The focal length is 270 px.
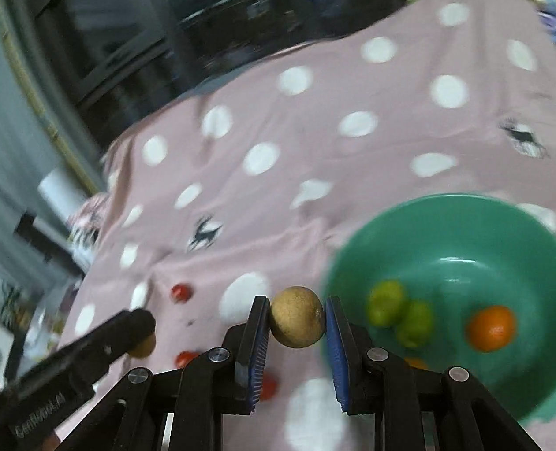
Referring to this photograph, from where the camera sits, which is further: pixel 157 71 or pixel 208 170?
pixel 157 71

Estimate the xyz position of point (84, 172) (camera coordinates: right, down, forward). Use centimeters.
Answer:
(-92.9, -25.9, 104.7)

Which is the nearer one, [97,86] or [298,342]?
[298,342]

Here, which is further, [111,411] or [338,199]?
[338,199]

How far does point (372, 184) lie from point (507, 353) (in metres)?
0.289

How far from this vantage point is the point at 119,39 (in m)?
0.879

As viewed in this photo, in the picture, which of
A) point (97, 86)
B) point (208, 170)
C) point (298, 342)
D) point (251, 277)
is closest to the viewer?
point (298, 342)

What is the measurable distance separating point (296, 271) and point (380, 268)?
0.110 m

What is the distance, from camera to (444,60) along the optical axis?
0.383 m

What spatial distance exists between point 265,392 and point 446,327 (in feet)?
0.565

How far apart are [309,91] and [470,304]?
495 millimetres

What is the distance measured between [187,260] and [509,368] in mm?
406

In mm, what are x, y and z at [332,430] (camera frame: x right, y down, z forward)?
(37, 150, 154)

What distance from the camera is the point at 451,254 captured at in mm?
228

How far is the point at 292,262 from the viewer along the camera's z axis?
33.2cm

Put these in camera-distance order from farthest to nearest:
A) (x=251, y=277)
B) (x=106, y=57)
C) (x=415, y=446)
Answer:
(x=106, y=57) → (x=251, y=277) → (x=415, y=446)

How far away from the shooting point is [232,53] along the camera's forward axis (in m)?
1.089

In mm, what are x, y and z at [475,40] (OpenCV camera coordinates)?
(367, -363, 324)

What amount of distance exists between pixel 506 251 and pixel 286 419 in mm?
250

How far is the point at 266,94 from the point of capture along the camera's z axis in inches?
21.56

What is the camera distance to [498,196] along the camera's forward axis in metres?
0.261

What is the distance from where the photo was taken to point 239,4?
0.931 metres

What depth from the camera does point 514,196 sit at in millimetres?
255
